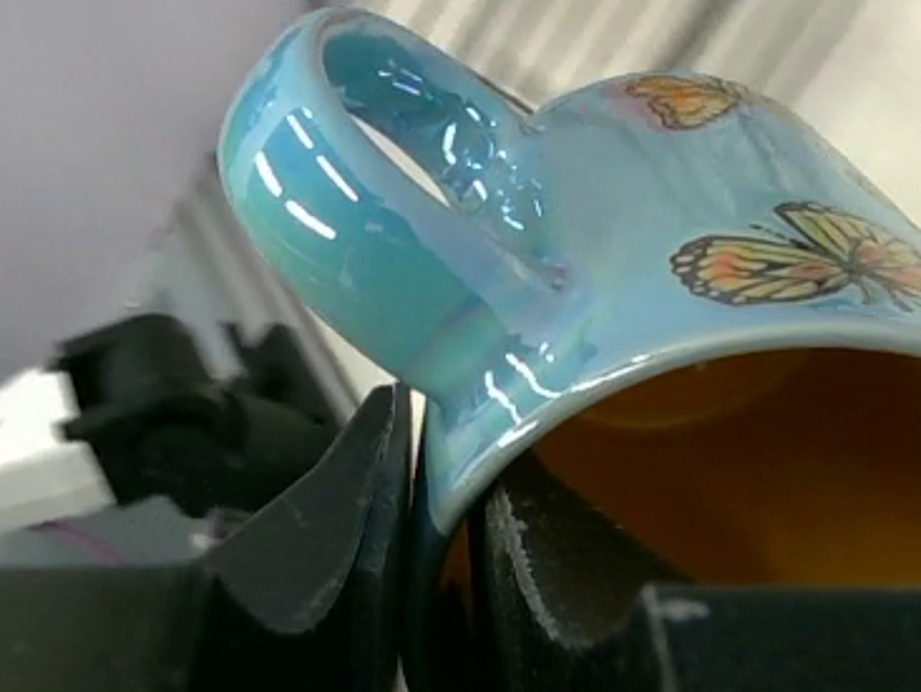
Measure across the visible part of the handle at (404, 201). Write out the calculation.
Actual span ≈ 4.2 cm
Endpoints: (253, 75), (547, 320)
Apparent span = √((547 − 253)² + (320 − 75)²) = 383 px
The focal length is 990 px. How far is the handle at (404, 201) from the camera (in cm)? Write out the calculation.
Distance = focal length × actual span / apparent span = 990 × 4.2 / 383 = 10.9 cm
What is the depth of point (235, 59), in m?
0.726
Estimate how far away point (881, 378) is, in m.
0.146
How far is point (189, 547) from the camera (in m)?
0.614
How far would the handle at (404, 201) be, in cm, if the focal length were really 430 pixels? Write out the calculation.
Distance = focal length × actual span / apparent span = 430 × 4.2 / 383 = 4.7 cm
